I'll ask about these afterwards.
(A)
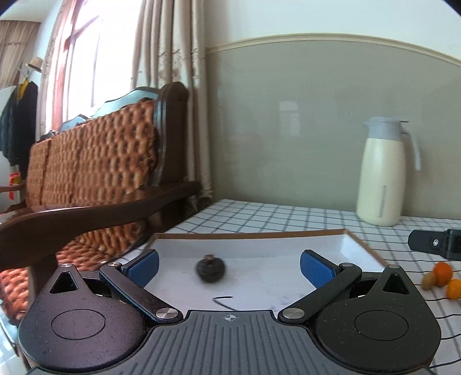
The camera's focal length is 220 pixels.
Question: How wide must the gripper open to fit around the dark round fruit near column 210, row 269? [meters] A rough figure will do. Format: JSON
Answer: {"value_m": 0.04}

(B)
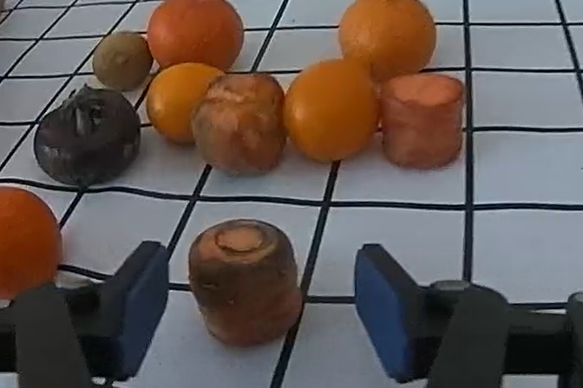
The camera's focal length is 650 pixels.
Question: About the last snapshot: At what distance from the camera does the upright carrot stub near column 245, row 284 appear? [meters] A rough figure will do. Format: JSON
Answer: {"value_m": 0.16}

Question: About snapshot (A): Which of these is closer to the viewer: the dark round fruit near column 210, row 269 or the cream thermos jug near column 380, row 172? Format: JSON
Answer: {"value": "dark round fruit"}

